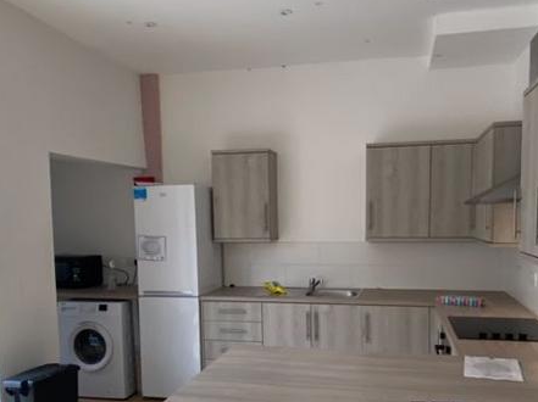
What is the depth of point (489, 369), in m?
2.06
